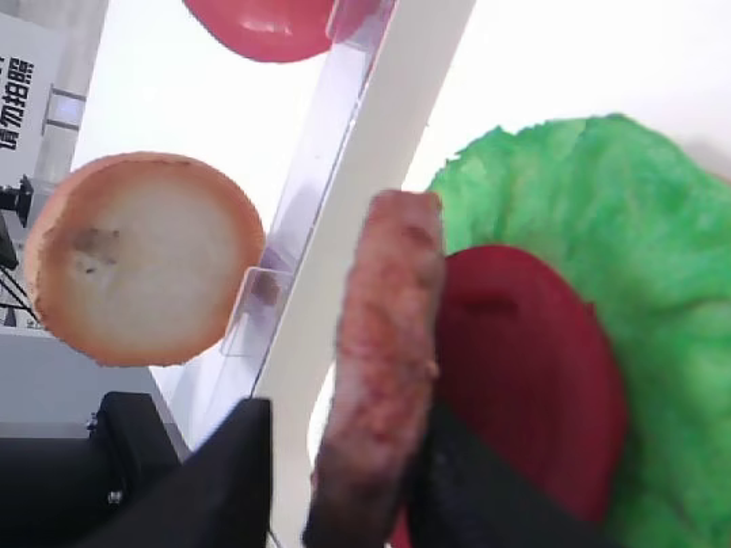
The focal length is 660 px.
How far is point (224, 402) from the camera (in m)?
0.30
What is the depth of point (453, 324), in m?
0.17
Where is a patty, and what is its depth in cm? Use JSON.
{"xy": [377, 408], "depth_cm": 9.7}
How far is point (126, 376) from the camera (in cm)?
89.5
